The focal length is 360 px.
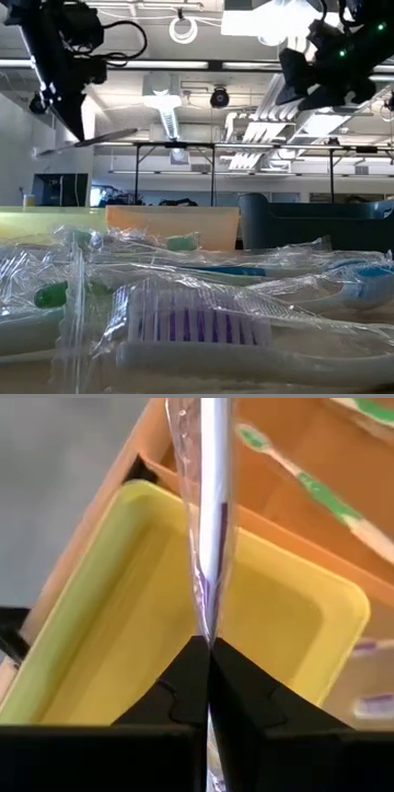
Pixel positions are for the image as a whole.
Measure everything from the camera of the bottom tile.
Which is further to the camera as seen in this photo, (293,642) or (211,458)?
(293,642)

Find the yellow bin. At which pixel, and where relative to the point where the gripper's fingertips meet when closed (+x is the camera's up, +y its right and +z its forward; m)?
(150, 629), offset (-0.009, -0.042, 0.186)

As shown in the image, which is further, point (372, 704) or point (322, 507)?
point (322, 507)

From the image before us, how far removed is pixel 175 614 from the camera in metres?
0.29

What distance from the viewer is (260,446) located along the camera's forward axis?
29.5 cm

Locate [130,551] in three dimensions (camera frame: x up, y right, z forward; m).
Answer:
(0.036, -0.056, 0.297)

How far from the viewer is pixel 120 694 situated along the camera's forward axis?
0.29m

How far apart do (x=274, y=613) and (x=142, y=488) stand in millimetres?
139

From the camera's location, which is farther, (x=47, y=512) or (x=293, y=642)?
(x=47, y=512)

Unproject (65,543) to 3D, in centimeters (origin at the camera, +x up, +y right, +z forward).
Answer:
(18.0, -46.7, 122.4)

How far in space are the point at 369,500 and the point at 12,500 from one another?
129.2 centimetres

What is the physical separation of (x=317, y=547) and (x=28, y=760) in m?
0.28

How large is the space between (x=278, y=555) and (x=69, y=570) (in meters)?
0.17

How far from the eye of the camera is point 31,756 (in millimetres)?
33

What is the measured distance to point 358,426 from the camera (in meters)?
0.29

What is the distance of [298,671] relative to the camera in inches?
11.05

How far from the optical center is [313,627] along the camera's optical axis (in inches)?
11.09

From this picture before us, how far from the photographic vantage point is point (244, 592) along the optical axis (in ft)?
0.96
